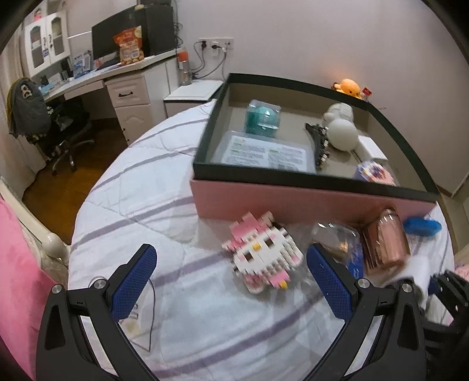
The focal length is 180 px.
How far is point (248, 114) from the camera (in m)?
0.172
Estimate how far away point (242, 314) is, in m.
0.103
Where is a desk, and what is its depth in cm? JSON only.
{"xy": [122, 70], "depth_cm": 68.2}
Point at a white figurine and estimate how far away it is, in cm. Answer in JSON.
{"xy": [341, 129], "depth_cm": 19.0}
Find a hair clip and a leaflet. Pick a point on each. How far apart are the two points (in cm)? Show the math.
Hair clip: pixel (319, 144), depth ≈ 19.7 cm
Leaflet: pixel (263, 152), depth ≈ 15.3 cm
Difference in the image plane ≈ 8.4 cm
Depth difference = 19.7 - 15.3 = 4.4 cm
Straight-line distance = sqrt(difference in the image plane^2 + depth difference^2) = sqrt(8.4^2 + 4.4^2) = 9.5 cm
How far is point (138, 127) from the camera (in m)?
1.006
